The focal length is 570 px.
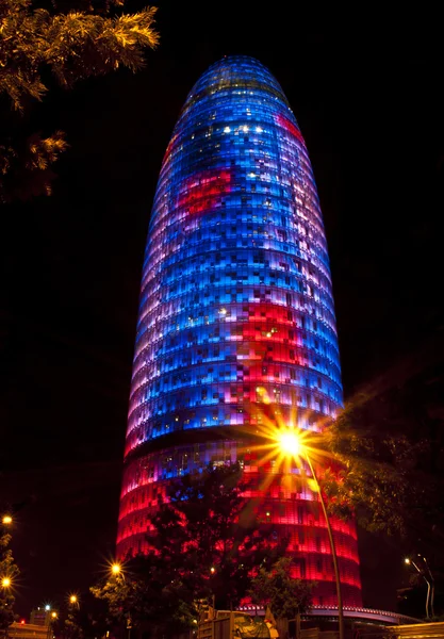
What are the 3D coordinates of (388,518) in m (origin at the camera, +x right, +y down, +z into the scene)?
(7.34, 8.77, 25.06)

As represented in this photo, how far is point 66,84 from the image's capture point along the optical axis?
321 inches

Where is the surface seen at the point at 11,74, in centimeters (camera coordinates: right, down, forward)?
(-284, -331, 765)

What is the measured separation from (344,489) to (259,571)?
2006 centimetres

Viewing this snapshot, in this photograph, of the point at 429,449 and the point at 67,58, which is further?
the point at 429,449

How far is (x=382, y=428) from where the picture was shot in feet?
79.4

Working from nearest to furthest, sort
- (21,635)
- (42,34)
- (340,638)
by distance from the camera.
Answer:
1. (42,34)
2. (340,638)
3. (21,635)

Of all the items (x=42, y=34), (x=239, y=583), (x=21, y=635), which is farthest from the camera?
(x=21, y=635)

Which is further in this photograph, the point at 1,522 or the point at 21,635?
the point at 21,635

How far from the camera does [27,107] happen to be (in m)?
8.01

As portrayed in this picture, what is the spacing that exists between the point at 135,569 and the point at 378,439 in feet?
83.6

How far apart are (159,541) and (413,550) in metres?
19.4

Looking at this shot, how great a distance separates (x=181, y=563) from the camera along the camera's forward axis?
38.3 metres

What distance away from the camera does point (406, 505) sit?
23375mm

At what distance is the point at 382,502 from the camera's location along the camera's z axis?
2477 cm

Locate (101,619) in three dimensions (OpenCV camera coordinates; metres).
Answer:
(-12.14, 30.24, 57.25)

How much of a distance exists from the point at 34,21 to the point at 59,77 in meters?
0.74

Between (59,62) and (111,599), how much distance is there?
43.6 meters

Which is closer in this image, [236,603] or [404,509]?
[404,509]

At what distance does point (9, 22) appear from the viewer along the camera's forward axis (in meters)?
7.38

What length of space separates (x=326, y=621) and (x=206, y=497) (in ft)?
129

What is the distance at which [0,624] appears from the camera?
45938mm

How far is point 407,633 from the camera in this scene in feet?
72.3
